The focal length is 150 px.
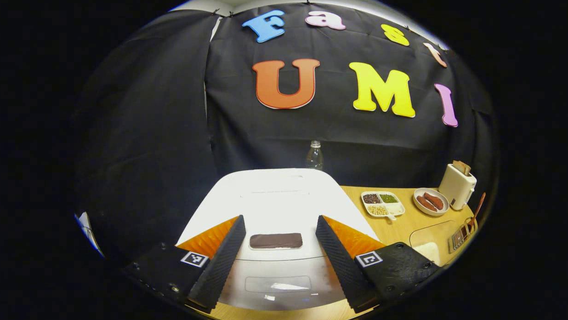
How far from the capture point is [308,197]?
22.3 cm

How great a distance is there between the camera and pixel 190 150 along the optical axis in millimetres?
566

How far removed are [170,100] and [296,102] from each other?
551 millimetres

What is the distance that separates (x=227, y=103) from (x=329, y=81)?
47.0cm

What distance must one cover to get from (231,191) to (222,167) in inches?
20.83

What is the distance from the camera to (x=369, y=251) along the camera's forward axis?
0.233 ft

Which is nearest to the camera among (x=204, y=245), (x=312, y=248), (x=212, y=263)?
(x=212, y=263)

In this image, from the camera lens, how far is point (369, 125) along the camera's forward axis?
53.8 centimetres

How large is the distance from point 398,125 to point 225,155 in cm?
84.8

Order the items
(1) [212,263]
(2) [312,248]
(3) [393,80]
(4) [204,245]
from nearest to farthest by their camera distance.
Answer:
(1) [212,263], (4) [204,245], (2) [312,248], (3) [393,80]

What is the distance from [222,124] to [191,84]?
0.955ft

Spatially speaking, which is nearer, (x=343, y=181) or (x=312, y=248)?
(x=312, y=248)

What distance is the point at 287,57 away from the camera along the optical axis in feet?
1.695

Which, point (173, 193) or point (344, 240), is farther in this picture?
point (173, 193)

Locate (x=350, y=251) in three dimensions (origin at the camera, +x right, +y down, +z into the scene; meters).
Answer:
(0.047, 0.074, 0.078)

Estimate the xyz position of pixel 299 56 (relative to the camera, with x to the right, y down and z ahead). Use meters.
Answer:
(0.068, -0.533, 0.506)

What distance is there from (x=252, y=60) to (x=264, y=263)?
796 mm

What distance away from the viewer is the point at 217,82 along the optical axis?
566 millimetres

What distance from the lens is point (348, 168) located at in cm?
61.1

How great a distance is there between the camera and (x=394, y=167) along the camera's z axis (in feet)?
1.816

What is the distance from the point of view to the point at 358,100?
0.519 meters

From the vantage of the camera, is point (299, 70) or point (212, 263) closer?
point (212, 263)

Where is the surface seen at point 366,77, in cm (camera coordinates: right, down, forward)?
(35.7, -42.0, 47.2)
